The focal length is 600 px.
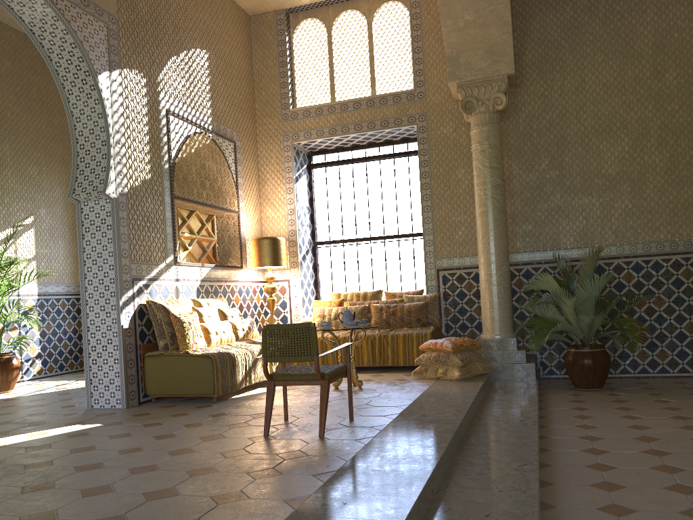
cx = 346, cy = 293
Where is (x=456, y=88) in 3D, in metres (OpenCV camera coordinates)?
(2.06, -3.84, 11.23)

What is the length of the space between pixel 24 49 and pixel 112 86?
6.78 m

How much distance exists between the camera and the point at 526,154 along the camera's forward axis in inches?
467

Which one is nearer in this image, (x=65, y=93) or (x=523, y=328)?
(x=65, y=93)

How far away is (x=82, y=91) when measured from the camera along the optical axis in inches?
345

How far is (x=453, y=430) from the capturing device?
6.29 meters

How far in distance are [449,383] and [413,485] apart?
5.11 m

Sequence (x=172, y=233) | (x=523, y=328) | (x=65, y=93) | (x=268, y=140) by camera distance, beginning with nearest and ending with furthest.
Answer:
1. (x=65, y=93)
2. (x=172, y=233)
3. (x=523, y=328)
4. (x=268, y=140)

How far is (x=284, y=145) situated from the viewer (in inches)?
528

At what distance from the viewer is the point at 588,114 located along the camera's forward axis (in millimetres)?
11500

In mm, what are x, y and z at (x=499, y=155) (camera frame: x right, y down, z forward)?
(2855, -2582, 11209)

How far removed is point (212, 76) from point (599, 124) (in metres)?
7.57

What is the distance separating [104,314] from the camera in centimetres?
890

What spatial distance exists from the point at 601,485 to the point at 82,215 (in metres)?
7.78

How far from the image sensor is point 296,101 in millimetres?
13585

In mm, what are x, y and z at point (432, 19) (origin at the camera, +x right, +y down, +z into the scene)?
(1784, -5652, 12389)

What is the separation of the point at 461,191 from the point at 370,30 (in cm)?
413

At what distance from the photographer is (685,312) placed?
1102 centimetres

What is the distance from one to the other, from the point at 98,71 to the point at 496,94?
6788 millimetres

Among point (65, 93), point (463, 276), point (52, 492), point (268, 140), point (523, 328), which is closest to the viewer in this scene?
point (52, 492)

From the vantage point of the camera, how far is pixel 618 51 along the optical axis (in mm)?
11313

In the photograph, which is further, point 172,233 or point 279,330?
point 172,233
